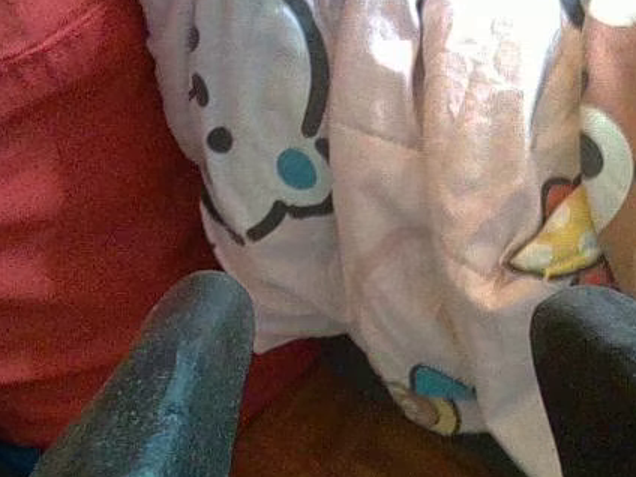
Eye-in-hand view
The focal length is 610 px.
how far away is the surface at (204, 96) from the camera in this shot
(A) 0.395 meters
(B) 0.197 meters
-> A
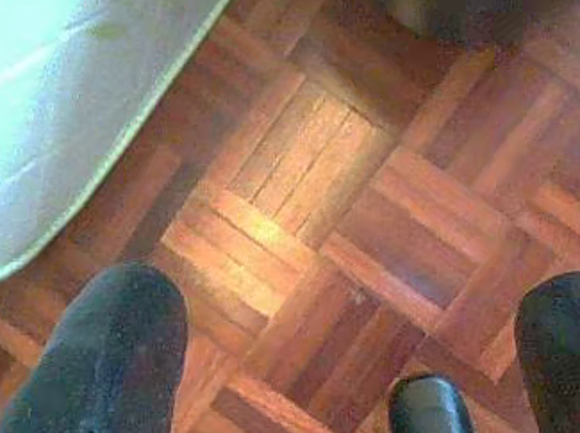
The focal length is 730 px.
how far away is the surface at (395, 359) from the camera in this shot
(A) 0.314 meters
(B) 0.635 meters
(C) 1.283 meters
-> B
